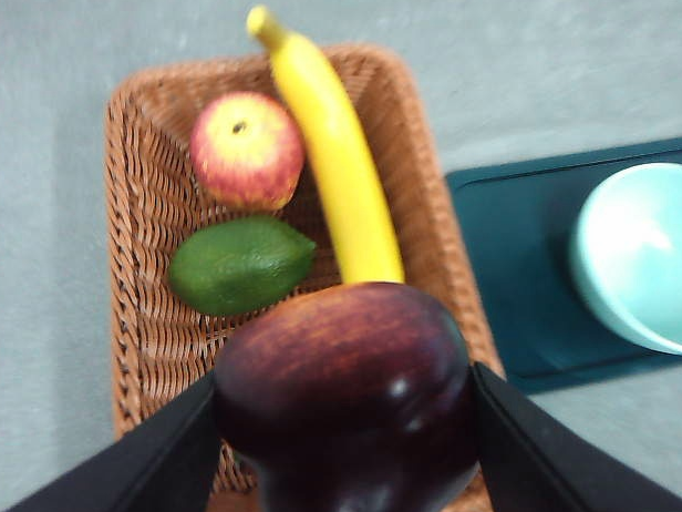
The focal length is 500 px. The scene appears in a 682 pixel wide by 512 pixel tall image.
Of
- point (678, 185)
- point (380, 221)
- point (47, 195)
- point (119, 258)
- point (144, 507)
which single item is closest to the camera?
point (144, 507)

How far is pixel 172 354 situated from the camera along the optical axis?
291 mm

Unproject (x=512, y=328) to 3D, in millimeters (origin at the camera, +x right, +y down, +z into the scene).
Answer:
(114, 49, 335)

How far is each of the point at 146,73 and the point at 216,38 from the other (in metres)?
0.11

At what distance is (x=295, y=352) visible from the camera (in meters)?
0.10

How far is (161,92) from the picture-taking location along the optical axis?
1.084ft

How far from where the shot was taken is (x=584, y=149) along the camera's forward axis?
1.284 ft

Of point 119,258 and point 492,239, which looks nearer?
point 119,258

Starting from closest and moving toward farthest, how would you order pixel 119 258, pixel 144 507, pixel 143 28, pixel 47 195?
pixel 144 507, pixel 119 258, pixel 47 195, pixel 143 28

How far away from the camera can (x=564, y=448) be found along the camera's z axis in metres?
0.08

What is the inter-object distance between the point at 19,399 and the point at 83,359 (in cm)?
4.3

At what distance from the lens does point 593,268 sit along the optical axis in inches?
11.79

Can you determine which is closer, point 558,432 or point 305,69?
point 558,432

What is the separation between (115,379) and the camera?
0.26m

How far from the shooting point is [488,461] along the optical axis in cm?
10.6

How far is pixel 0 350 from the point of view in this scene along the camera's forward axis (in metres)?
0.32

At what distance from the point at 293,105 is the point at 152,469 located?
10.10 inches

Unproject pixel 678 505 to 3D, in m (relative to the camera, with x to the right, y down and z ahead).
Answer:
(0.046, 0.034, 0.067)

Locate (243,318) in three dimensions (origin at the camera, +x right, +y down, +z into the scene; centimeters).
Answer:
(-6.2, 4.0, 32.1)

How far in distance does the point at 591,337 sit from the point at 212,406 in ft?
0.99

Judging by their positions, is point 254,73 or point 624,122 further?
point 624,122

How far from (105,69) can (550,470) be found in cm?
43.4

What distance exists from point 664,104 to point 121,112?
1.355 feet
